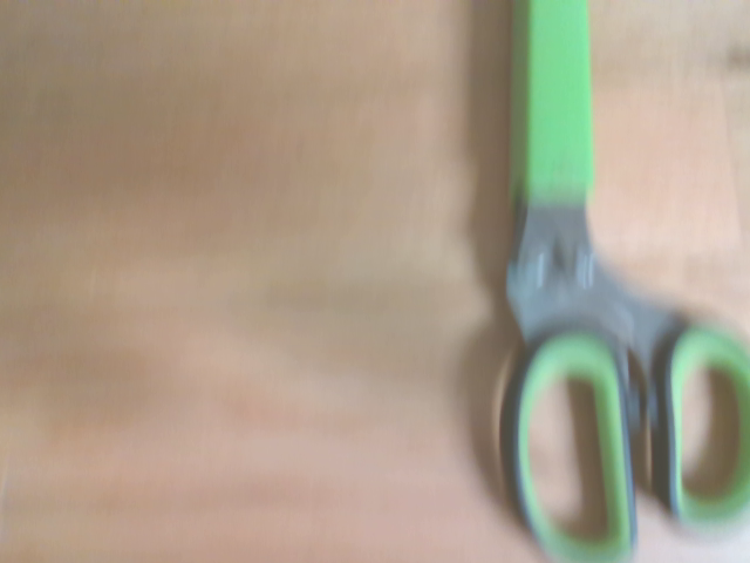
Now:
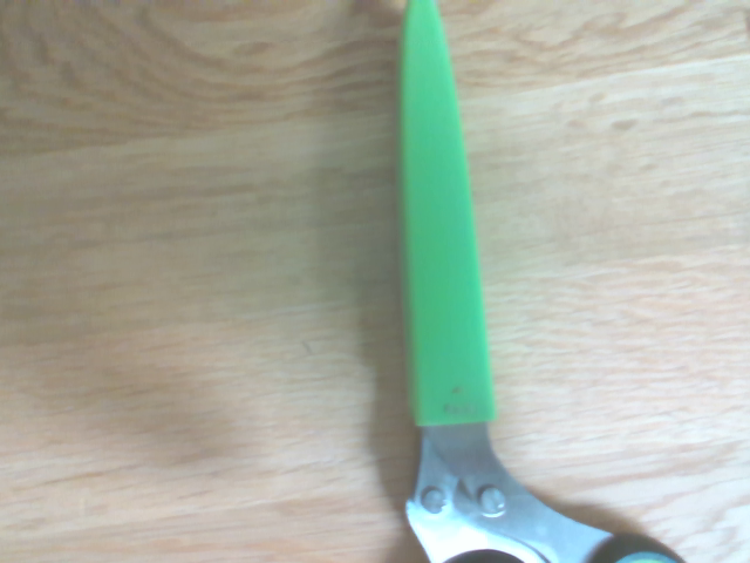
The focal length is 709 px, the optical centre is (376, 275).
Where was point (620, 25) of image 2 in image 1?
out of view
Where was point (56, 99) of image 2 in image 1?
out of view
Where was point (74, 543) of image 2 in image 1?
[95, 273]
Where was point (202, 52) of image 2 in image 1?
out of view
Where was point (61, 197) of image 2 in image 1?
out of view
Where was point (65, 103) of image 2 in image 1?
out of view
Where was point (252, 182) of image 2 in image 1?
out of view
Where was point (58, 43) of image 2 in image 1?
out of view
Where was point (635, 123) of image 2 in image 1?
out of view
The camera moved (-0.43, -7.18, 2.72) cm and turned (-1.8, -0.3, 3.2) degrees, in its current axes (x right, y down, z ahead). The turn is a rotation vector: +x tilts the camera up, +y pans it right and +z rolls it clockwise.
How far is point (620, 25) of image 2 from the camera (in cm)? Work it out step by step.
In image 1: out of view, so can't triangulate
Depth by eye: about 19.1 cm
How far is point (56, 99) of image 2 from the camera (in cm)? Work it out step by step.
In image 1: out of view, so can't triangulate
Depth by eye: about 19.2 cm
